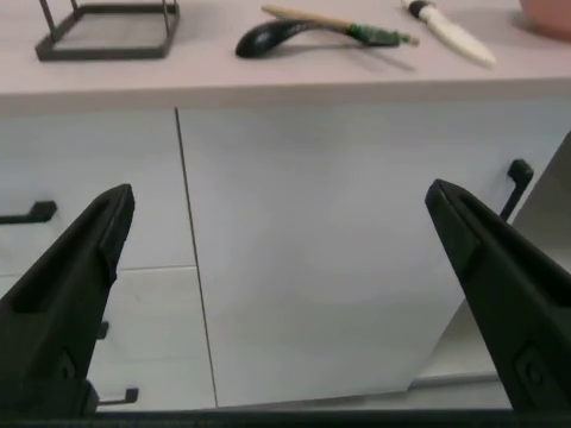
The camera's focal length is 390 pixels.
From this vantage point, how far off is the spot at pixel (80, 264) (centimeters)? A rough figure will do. The spot at pixel (80, 264) appears at a camera distance of 9 centimeters.
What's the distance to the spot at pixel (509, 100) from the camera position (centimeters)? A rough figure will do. In this image, the depth of the spot at pixel (509, 100) is roughly 37 centimeters.
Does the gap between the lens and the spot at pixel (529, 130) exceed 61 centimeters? Nope
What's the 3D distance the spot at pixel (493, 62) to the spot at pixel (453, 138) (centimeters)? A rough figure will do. The real-world distance between the spot at pixel (493, 62) and the spot at pixel (453, 138) is approximately 7 centimeters.
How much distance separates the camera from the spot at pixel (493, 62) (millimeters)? The spot at pixel (493, 62) has a depth from the camera of 365 millimeters.
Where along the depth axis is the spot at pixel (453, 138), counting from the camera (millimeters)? In camera coordinates, the spot at pixel (453, 138) has a depth of 394 millimeters.
